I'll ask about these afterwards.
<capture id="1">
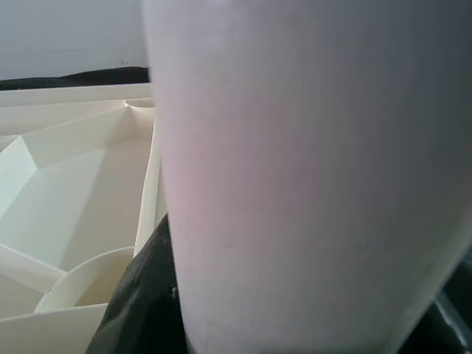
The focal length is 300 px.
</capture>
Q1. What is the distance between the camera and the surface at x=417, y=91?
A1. Roughly 41 mm from the viewpoint.

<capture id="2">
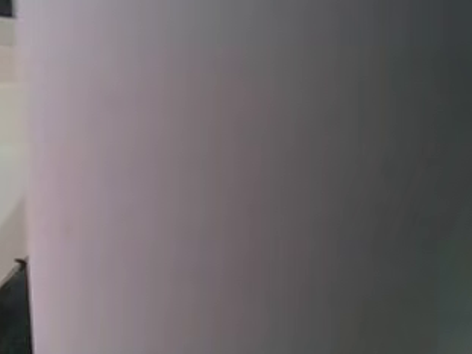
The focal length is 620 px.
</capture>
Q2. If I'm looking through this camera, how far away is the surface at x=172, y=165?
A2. It's about 46 mm away.

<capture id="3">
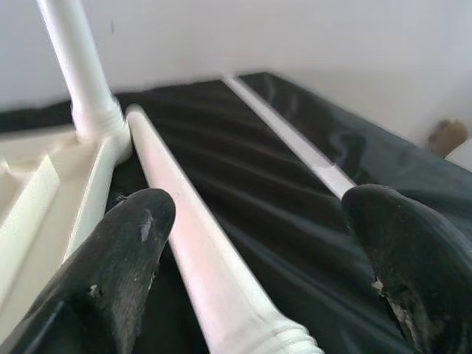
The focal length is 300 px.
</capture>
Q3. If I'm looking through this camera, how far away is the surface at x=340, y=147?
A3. Roughly 374 mm from the viewpoint.

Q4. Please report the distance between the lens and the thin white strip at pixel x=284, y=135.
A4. It's 408 mm away.

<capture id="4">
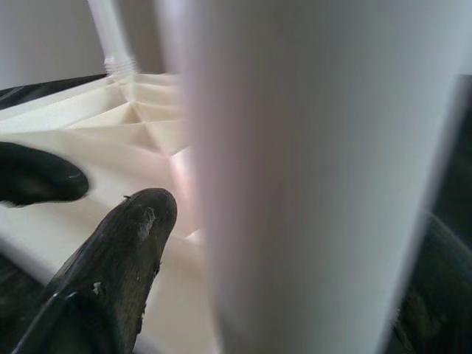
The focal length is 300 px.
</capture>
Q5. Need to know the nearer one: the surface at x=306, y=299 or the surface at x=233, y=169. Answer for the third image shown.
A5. Closer: the surface at x=306, y=299

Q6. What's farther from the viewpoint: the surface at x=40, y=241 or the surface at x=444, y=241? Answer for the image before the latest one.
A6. The surface at x=40, y=241 is further.

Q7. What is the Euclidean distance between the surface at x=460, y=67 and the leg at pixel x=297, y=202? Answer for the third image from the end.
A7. 14 mm

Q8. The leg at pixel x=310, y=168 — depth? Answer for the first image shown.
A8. Estimated at 46 mm.

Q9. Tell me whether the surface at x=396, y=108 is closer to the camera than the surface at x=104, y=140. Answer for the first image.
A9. Yes

